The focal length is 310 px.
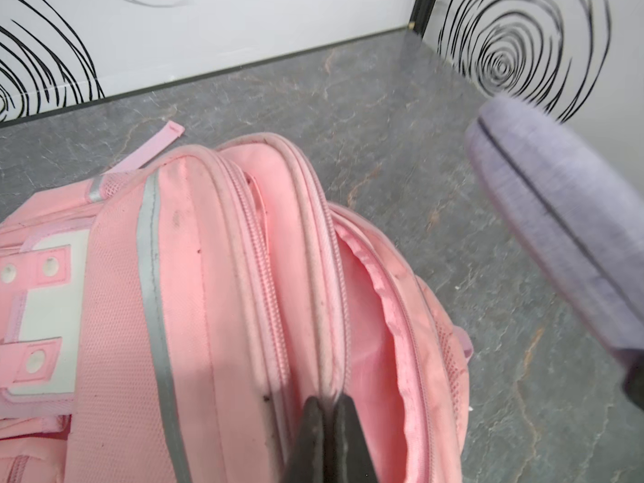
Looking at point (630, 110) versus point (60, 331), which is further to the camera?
point (630, 110)

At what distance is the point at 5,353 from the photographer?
0.192 m

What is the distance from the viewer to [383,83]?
1.734 feet

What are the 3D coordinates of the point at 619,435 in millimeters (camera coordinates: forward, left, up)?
(295, -293, -178)

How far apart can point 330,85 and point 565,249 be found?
477mm

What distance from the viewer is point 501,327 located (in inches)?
13.25

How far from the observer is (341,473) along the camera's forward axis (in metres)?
0.065

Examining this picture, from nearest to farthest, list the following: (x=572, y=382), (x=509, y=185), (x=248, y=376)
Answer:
(x=248, y=376), (x=509, y=185), (x=572, y=382)

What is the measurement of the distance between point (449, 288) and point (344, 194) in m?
0.169

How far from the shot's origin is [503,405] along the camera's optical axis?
29.9 centimetres

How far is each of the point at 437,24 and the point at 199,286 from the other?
2.452 feet

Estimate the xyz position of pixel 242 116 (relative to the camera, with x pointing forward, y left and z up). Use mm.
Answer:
(457, 118, 174)

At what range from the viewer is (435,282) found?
35.5 centimetres

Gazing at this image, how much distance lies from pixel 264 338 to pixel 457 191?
1.307 ft

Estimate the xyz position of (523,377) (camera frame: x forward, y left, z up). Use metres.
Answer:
(0.313, -0.210, -0.131)

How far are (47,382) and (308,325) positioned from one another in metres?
0.185

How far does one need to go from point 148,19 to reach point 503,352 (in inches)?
24.02

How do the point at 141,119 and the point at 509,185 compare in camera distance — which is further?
the point at 141,119

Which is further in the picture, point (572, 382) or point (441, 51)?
point (441, 51)

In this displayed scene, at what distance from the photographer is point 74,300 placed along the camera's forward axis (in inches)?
7.37

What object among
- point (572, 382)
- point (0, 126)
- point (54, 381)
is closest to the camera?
point (54, 381)

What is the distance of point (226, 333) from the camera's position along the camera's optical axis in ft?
0.354

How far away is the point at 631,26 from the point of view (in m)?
0.391
